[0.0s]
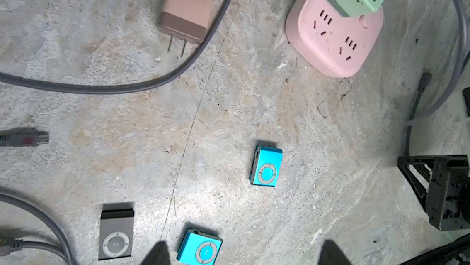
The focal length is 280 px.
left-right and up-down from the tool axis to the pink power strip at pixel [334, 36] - right 9.6 centimeters, then up 0.4 centimeters
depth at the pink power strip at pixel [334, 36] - 29.8 centimeters
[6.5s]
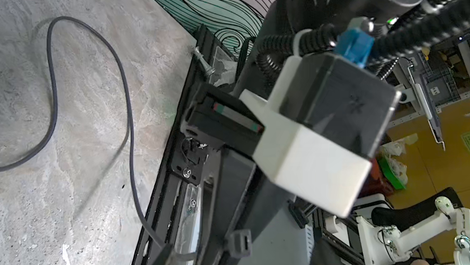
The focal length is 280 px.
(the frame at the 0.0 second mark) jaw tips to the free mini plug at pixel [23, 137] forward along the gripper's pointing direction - 12.4 centimeters
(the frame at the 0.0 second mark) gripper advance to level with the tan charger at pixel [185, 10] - 18.6 centimeters
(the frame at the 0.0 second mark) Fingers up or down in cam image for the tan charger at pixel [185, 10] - up
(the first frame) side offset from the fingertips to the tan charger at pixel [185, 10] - left 5.2 centimeters
